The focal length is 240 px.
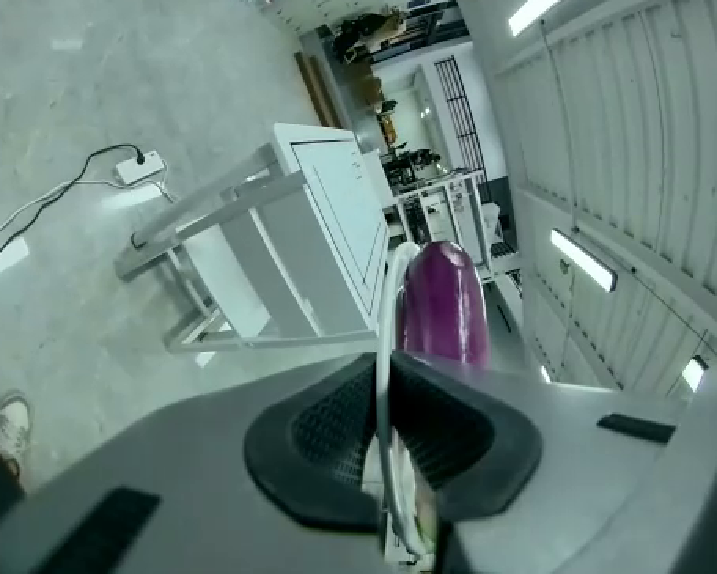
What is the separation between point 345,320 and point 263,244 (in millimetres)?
245

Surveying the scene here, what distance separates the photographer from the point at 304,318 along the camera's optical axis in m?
0.546

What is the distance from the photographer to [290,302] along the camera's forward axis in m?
0.526

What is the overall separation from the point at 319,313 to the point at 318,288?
0.075m

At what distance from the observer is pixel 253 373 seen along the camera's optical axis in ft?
3.568

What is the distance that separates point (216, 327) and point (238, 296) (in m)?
0.295

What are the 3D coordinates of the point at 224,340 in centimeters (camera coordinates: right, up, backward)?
(-43.9, -18.6, -73.9)

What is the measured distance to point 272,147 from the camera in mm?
375

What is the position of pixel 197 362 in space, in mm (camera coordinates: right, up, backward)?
(-639, -321, -863)

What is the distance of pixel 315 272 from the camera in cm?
49.0

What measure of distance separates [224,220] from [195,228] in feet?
0.332

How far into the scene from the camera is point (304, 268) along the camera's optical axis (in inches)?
19.27

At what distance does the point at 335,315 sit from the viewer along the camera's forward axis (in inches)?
21.65

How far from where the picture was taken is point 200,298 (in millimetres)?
895

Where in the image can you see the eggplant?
[442, 301]
